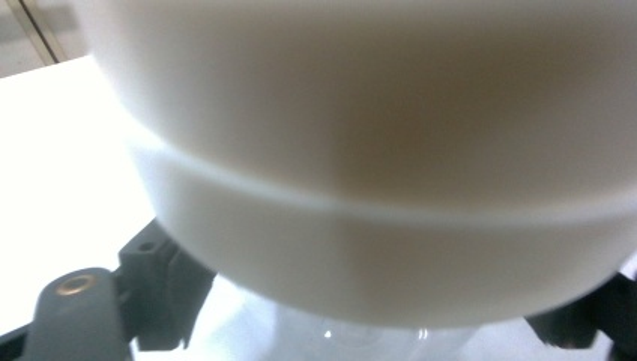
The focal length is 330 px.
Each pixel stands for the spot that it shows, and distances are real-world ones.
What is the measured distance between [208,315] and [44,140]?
14.9cm

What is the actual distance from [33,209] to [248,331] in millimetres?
119

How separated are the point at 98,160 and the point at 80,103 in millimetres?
69

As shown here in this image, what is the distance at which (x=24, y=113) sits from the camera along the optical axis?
0.656 ft

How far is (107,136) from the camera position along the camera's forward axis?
0.622 ft

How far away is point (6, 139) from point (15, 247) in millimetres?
85

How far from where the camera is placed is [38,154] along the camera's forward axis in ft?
0.573

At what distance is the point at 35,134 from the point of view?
18.6 centimetres

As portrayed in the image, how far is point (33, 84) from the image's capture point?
26.3 centimetres

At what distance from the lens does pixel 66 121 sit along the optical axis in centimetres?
19.7

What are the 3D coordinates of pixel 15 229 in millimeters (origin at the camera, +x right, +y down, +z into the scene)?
(-132, 21, 141)

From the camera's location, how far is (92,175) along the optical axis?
0.165 meters

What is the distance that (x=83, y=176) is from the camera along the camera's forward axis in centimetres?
16.4

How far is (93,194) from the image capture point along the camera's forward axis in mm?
156

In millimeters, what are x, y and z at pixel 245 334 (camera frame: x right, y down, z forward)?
(-25, 53, 112)

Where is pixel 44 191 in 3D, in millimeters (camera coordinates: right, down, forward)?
(-133, 5, 156)
